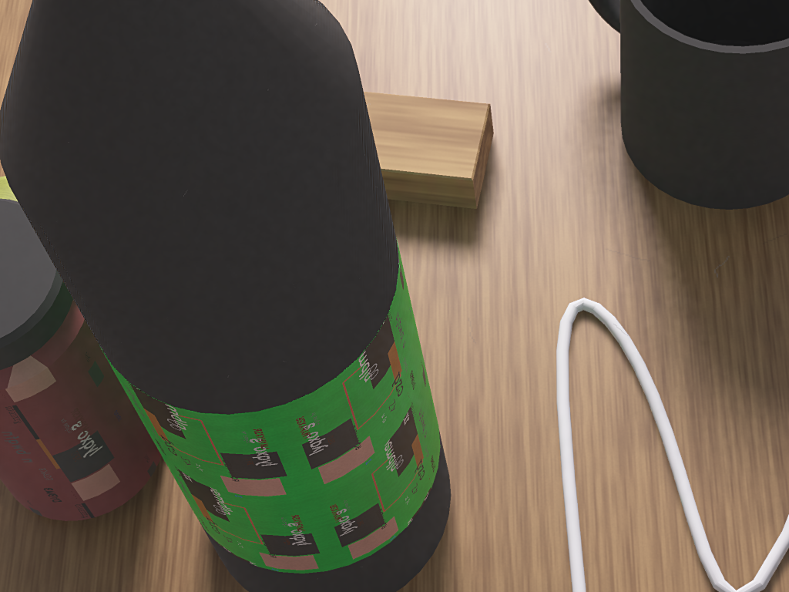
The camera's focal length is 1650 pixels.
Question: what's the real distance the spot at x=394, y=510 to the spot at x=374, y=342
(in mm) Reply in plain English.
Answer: The actual distance between the spot at x=394, y=510 and the spot at x=374, y=342 is close to 96 mm.

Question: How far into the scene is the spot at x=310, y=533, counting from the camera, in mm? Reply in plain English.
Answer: The depth at the spot at x=310, y=533 is 507 mm.

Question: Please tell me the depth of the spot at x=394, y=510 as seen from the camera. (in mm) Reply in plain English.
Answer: Looking through the camera, the spot at x=394, y=510 is about 523 mm away.

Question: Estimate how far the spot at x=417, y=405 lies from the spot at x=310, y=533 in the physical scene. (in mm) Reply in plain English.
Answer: In the real scene, the spot at x=310, y=533 and the spot at x=417, y=405 are separated by 52 mm, point to point.

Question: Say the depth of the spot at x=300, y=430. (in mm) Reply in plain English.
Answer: The camera's distance to the spot at x=300, y=430 comes out to 451 mm.

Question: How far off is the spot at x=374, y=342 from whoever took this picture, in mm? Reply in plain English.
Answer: The spot at x=374, y=342 appears at a camera distance of 445 mm.

